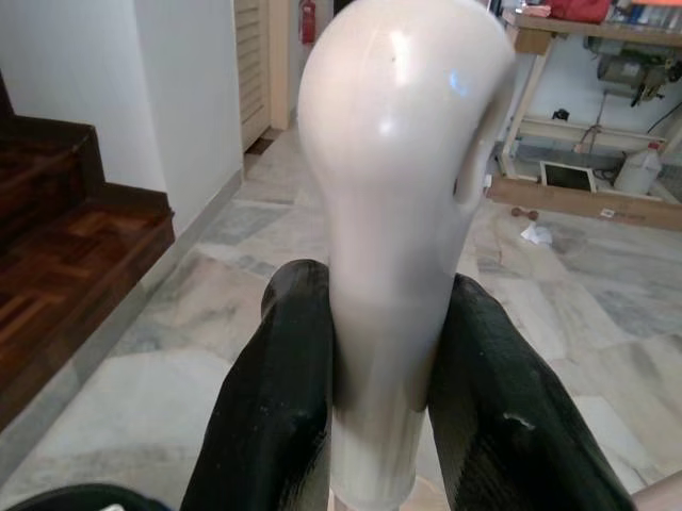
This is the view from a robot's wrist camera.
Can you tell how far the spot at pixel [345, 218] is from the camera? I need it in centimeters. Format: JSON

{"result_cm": 6.3}

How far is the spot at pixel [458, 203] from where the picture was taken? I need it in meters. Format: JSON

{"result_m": 0.063}

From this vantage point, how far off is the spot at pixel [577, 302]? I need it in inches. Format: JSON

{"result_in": 49.8}

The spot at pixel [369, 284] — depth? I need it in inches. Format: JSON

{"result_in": 2.6}

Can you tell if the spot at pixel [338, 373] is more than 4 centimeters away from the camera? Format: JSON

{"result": true}

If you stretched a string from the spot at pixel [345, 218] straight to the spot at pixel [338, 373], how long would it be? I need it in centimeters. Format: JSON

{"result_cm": 3.1}

